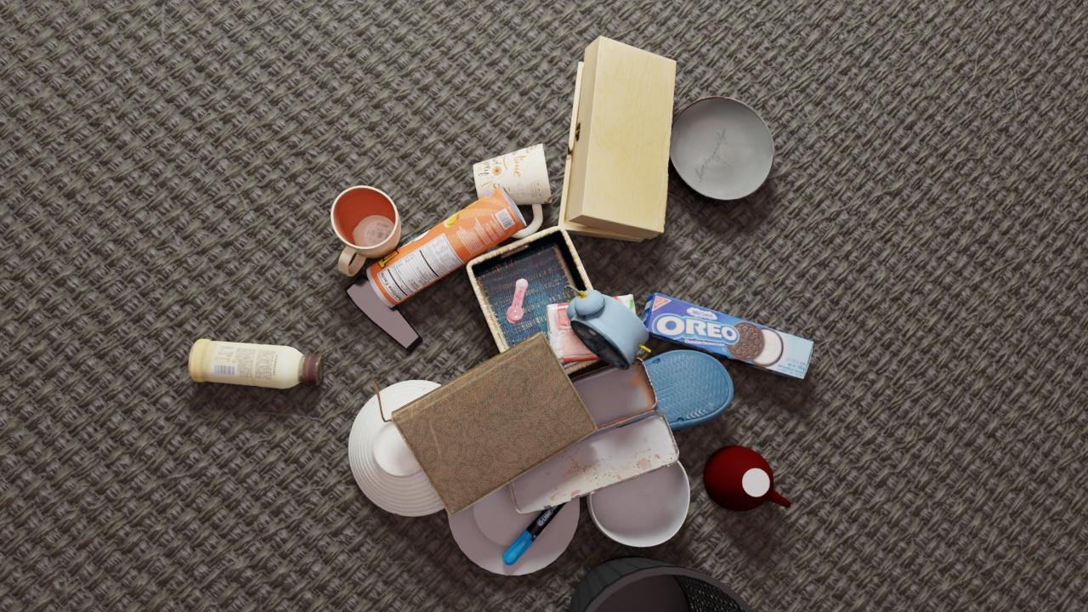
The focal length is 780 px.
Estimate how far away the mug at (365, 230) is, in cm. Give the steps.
Opposite edges: (355, 185), (355, 275)
True size: about 11.8 cm
Apparent size = 275 - 185 = 90 px
Depth = focal length * true size / apparent size = 780 * 11.8 / 90 = 102.3 cm
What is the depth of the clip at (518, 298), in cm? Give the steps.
Opposite edges: (525, 279), (511, 323)
True size: about 6.0 cm
Apparent size = sqrt((525 - 511)^2 + (323 - 279)^2) = 46 px
Depth = focal length * true size / apparent size = 780 * 6.0 / 46 = 101.7 cm
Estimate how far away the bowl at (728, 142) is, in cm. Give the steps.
Opposite edges: (670, 148), (774, 148)
True size: about 14.7 cm
Apparent size = 774 - 670 = 104 px
Depth = focal length * true size / apparent size = 780 * 14.7 / 104 = 110.2 cm
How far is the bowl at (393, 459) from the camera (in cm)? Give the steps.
Opposite edges: (403, 381), (403, 516)
True size: about 17.3 cm
Apparent size = 516 - 381 = 135 px
Depth = focal length * true size / apparent size = 780 * 17.3 / 135 = 100.0 cm
